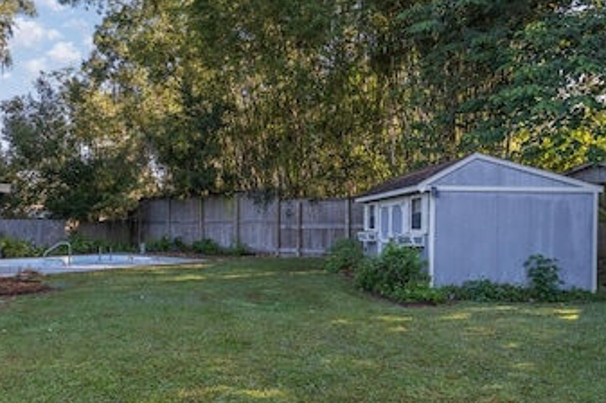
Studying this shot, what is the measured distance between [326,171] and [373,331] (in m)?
10.1

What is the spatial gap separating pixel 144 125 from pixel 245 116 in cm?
381

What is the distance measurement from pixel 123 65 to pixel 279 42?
754 centimetres

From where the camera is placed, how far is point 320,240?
1530 cm

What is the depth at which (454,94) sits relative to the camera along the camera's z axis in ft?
39.9

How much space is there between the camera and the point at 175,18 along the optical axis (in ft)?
53.3

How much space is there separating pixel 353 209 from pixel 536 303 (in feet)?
23.9

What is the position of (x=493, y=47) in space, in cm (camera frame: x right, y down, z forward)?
(328, -272, 1034)

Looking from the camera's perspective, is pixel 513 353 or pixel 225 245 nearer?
pixel 513 353

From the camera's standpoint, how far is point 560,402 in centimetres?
364

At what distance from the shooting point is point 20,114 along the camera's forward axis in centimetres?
1784

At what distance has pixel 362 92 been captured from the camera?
14.5 meters

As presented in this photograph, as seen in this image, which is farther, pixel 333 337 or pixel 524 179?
pixel 524 179

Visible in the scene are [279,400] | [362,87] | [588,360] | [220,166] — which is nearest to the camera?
[279,400]

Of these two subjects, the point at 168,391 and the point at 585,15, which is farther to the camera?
the point at 585,15

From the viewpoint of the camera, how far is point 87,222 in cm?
1884

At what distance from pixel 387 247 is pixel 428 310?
1.69 m

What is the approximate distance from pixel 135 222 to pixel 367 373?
1694 centimetres

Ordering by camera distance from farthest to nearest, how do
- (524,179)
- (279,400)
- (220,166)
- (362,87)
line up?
1. (220,166)
2. (362,87)
3. (524,179)
4. (279,400)

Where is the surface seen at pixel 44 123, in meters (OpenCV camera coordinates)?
(-9.32, -2.83, 17.80)

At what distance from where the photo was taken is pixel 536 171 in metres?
8.50

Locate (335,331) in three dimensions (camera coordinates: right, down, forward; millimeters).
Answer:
(295, 1334, 5474)

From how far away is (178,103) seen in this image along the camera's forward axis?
55.9 ft
